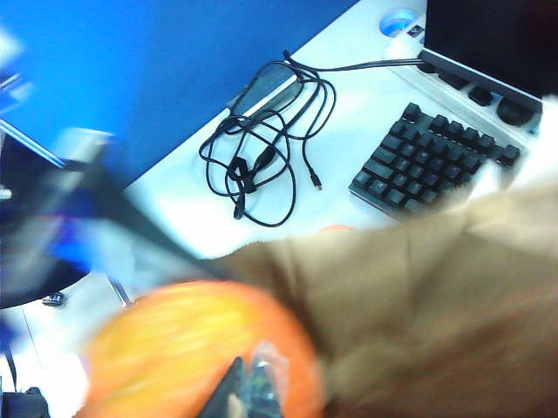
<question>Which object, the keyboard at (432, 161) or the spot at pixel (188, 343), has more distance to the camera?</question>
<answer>the keyboard at (432, 161)</answer>
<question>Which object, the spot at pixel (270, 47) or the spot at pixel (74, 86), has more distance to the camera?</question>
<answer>the spot at pixel (270, 47)</answer>
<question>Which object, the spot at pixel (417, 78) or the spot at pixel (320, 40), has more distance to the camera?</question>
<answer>the spot at pixel (320, 40)</answer>
